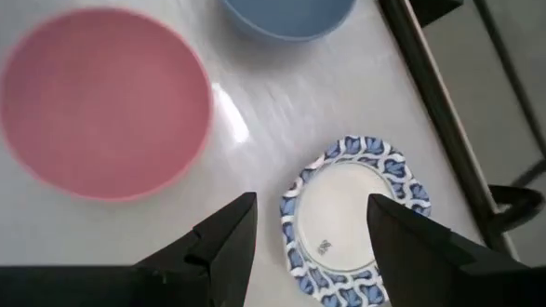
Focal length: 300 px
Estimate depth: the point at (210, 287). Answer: 2.4in
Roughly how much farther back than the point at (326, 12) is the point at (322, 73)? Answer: 2.3in
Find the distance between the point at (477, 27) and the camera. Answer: 56.9in
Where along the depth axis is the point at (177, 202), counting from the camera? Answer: 12.4in
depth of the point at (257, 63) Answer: 13.5in
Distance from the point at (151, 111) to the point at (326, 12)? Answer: 7.9in
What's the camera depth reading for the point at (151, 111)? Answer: 11.8in
